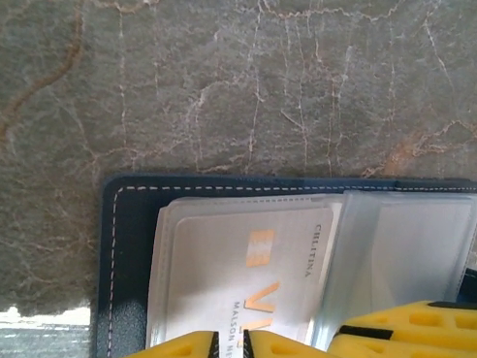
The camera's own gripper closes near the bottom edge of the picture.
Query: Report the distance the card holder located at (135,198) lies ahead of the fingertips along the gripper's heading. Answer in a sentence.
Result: Measured along the approach axis, the fingertips are short of the card holder located at (135,198) by 0.02 m.
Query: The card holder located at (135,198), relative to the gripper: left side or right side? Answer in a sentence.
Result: Horizontally, the card holder located at (135,198) is offset from the gripper to the left.
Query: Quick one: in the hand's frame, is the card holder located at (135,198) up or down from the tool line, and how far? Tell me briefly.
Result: It's 0.03 m up.
